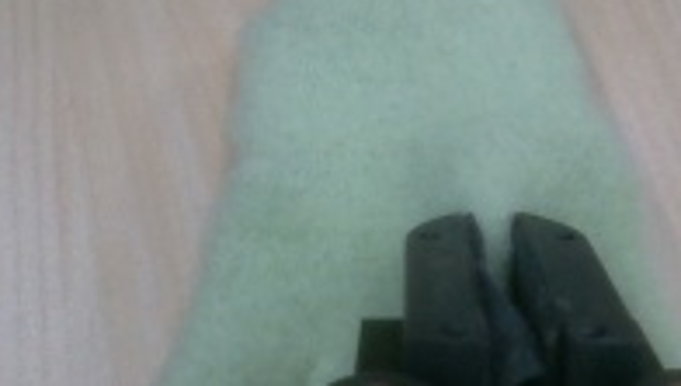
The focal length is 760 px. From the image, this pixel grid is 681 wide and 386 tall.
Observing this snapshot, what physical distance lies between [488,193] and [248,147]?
4.7cm

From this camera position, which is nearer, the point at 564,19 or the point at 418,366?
the point at 418,366

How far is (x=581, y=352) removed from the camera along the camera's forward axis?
0.071m

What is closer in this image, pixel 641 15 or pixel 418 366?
pixel 418 366

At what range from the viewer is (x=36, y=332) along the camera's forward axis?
13.8cm

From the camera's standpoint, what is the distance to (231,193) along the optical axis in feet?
0.443

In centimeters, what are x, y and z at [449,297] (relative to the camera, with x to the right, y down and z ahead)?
(1.2, 1.1, 8.1)

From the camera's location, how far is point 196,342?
0.117 metres

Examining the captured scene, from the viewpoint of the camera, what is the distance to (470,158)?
10.9 centimetres

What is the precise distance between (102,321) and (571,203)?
0.083 m

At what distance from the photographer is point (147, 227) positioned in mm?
143

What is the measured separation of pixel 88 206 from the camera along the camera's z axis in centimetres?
14.6

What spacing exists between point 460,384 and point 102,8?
0.124 meters

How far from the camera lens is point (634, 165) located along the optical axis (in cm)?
13.5

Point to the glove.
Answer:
[415, 71]

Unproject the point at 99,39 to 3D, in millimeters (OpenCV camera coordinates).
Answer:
(-49, -31, 162)
